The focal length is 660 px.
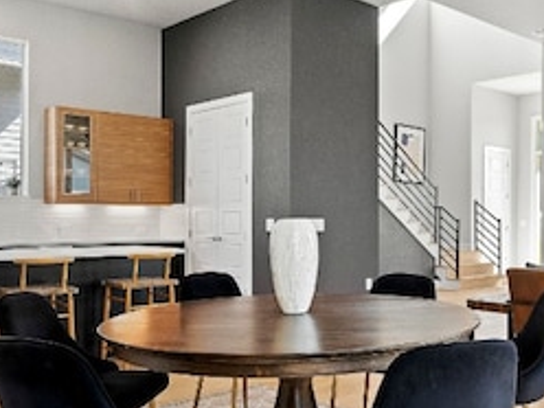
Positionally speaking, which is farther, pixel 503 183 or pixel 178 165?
pixel 503 183

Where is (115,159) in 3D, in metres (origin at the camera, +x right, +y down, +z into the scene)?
(-1.56, -0.46, 7.28)

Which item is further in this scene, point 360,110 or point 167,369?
point 360,110

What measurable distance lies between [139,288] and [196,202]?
165cm

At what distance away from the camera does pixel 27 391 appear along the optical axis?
6.14 ft

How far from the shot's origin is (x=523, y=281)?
452 centimetres

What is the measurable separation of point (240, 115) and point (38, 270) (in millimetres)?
2302

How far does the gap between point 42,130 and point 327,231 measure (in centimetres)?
309

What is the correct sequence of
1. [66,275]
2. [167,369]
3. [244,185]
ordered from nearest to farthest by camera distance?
[167,369] → [66,275] → [244,185]

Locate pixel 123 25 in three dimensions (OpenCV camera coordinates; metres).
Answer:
(-1.56, -1.96, 7.72)

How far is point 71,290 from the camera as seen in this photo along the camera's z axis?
5.22 metres

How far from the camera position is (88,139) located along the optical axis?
721 cm

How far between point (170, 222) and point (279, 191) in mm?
2028

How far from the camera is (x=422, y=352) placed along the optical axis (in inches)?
68.4

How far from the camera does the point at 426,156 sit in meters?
11.1

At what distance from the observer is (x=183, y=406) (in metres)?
4.31

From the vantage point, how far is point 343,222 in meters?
6.33

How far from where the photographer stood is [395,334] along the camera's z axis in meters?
2.27

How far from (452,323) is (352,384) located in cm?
239

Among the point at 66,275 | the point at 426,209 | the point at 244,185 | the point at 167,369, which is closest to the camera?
the point at 167,369

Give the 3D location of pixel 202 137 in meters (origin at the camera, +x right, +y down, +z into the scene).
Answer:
(-0.66, -0.69, 7.13)

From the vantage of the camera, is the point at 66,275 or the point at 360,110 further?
the point at 360,110

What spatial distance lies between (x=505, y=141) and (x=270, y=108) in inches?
277
